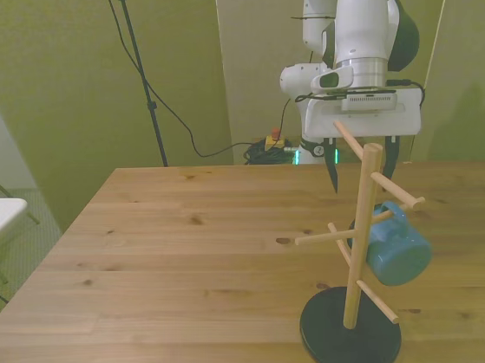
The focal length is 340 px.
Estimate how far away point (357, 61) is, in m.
0.548
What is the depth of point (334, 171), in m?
0.608
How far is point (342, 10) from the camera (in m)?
0.554
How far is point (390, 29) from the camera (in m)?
0.618
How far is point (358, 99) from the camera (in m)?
0.567
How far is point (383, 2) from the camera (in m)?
0.539
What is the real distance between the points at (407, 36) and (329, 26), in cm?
14.3
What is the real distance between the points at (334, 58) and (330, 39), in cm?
3.3
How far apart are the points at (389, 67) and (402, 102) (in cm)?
11.5
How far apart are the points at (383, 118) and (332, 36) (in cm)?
17.1
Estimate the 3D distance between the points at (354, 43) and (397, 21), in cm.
14.6
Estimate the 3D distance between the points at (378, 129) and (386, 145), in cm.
3.2
